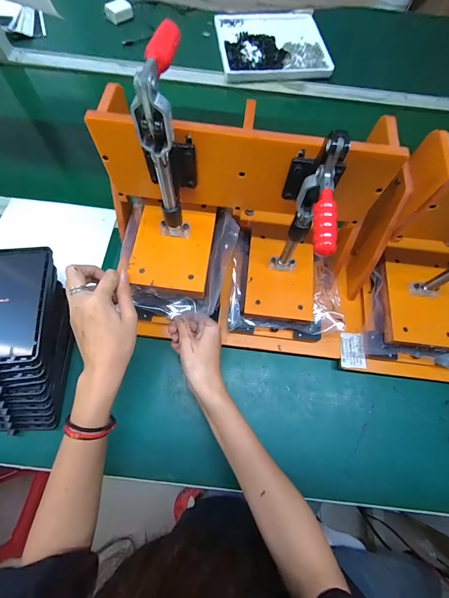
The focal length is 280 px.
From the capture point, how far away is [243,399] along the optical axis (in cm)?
43.0

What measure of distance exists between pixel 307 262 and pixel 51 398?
16.60 inches

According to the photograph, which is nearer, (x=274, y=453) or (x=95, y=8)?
(x=274, y=453)

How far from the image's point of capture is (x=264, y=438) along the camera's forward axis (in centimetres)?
41.4

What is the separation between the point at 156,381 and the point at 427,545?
117.2 cm

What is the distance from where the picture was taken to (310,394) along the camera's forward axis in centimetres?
43.6

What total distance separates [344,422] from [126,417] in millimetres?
326

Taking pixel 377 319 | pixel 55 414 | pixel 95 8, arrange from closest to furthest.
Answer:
1. pixel 55 414
2. pixel 377 319
3. pixel 95 8

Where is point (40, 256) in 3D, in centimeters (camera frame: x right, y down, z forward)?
(-26.5, -6.2, 40.5)

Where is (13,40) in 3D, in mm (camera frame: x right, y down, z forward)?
(-523, -643, 696)

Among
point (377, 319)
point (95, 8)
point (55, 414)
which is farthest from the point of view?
point (95, 8)

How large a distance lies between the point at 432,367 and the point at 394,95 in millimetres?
681

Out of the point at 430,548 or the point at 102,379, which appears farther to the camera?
the point at 430,548

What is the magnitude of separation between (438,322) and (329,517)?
883 millimetres

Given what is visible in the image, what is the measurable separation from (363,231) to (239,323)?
24.8 centimetres

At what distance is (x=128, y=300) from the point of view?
33.9 cm

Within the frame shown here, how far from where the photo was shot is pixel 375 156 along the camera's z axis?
0.30m

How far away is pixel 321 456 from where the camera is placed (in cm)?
40.5

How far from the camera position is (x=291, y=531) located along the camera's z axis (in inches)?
11.75

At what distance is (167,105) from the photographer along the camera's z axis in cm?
22.9

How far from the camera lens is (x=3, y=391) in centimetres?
36.9

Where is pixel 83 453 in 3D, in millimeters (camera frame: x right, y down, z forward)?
(-157, 173, 312)

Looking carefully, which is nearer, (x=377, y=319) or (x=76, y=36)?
(x=377, y=319)
